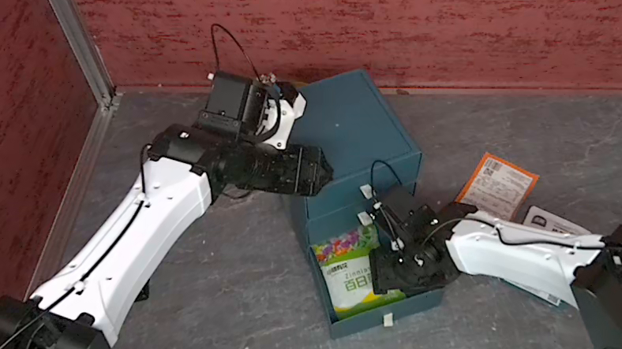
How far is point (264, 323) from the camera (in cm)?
90.9
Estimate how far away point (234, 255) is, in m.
0.988
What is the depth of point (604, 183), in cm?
109.2
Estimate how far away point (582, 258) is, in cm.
53.5
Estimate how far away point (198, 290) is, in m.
0.947
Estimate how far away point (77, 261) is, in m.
0.476
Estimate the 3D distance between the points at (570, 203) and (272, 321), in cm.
57.6
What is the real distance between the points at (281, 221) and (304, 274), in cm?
11.8
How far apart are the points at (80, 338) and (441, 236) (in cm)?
38.8
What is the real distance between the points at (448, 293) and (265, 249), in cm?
32.0
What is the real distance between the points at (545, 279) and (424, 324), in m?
0.390
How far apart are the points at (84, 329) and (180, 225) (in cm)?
13.2
